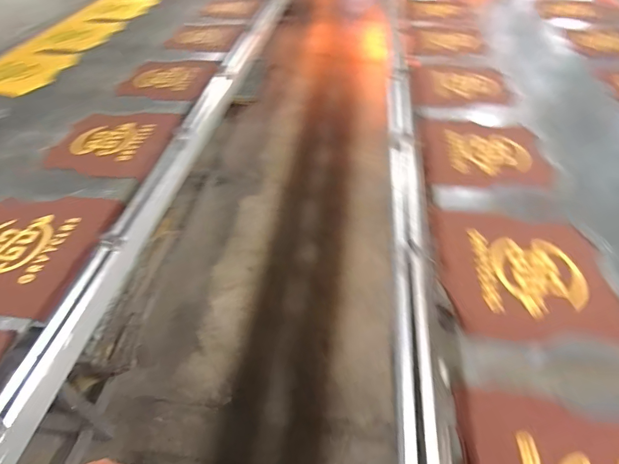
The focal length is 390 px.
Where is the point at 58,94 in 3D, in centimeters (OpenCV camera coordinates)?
(-91.2, -50.1, 141.2)

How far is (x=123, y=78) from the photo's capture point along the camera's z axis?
60.97 inches

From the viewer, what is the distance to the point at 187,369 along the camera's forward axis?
1474 mm

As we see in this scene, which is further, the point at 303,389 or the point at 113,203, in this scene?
the point at 303,389

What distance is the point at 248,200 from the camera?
211.7 centimetres

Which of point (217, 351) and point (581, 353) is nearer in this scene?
point (581, 353)

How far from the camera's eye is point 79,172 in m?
1.145

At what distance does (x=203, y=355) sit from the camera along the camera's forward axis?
1513 mm

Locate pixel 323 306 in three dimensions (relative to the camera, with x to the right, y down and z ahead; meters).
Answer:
(0.061, 0.335, 1.739)

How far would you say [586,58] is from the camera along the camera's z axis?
1.765 meters

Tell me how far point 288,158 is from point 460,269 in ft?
5.535

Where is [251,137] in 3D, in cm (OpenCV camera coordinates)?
(-37.5, -61.1, 250.6)

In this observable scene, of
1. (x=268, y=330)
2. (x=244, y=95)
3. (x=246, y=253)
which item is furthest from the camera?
(x=244, y=95)

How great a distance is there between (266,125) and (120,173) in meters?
1.584

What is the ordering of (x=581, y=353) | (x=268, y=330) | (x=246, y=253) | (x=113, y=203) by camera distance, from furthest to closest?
(x=246, y=253)
(x=268, y=330)
(x=113, y=203)
(x=581, y=353)

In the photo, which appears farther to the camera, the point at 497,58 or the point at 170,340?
the point at 497,58

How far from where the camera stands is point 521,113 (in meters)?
1.407

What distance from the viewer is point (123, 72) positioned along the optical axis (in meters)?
1.568

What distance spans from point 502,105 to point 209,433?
1.581 metres

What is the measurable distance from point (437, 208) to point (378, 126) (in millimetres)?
1473

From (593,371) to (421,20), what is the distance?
198.7cm

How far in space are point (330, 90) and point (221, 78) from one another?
1.348 metres

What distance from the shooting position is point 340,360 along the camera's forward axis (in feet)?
5.224
